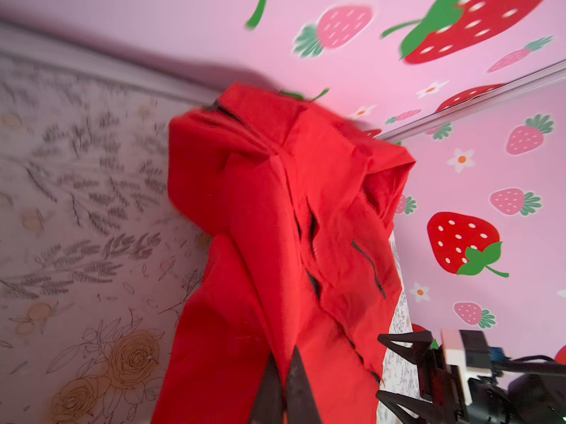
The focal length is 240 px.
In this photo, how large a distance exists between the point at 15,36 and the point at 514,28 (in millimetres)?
588

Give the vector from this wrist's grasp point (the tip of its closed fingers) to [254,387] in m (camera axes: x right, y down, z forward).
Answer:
(-0.016, 0.028, 0.020)

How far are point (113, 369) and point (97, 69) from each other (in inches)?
9.58

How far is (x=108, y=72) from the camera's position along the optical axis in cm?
22.7

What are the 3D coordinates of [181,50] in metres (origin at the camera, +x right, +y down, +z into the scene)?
(-0.103, -0.154, 0.248)

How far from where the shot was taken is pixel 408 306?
790 mm

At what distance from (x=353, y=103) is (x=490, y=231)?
0.505 meters

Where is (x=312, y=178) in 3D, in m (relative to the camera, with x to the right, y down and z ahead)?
(0.042, -0.044, 0.337)

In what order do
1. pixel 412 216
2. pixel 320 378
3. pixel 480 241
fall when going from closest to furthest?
1. pixel 320 378
2. pixel 480 241
3. pixel 412 216

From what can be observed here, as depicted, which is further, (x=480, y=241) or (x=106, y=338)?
(x=480, y=241)

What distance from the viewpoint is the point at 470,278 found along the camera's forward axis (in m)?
0.664

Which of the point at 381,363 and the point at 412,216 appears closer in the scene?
the point at 381,363

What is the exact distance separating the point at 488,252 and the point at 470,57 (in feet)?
1.564

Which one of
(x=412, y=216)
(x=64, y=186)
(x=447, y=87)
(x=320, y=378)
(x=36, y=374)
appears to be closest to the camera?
(x=36, y=374)

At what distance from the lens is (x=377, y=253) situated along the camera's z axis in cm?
47.8

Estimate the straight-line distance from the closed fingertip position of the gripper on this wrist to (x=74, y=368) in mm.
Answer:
185

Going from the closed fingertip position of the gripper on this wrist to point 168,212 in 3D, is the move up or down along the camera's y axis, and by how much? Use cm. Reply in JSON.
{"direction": "up", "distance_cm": 5.1}

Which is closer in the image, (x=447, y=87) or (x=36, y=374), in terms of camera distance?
(x=36, y=374)

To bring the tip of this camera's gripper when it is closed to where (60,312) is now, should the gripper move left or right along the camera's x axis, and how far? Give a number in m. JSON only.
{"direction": "left", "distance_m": 0.166}

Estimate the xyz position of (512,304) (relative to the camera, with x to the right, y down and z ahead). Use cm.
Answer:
(61.2, 22.9, 60.9)

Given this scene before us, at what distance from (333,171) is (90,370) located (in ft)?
1.104

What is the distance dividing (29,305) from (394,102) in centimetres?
61.9

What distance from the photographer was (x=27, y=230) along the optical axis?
173mm

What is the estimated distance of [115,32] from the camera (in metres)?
0.213

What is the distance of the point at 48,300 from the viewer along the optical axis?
0.174 metres

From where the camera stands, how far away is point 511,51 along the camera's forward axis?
418 mm

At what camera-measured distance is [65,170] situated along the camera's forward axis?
0.193 m
